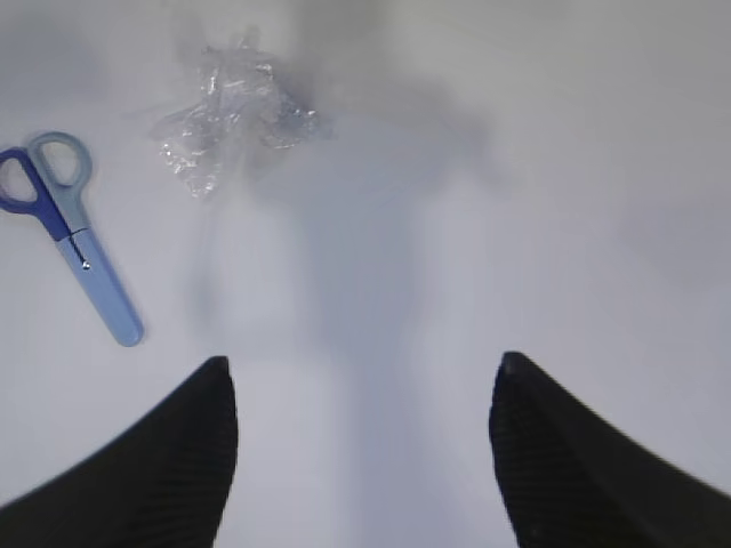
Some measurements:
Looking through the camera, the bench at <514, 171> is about 34.6 cm away.
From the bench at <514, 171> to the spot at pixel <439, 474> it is 19.1 cm.
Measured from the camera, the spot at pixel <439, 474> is 34.3 cm away.
